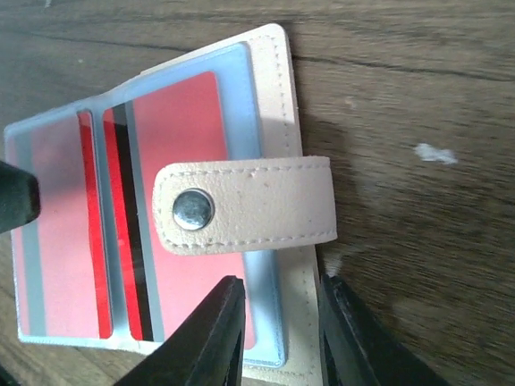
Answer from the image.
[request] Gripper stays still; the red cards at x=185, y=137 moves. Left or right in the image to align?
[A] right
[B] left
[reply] A
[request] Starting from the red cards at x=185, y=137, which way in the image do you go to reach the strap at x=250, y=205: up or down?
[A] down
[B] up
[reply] A
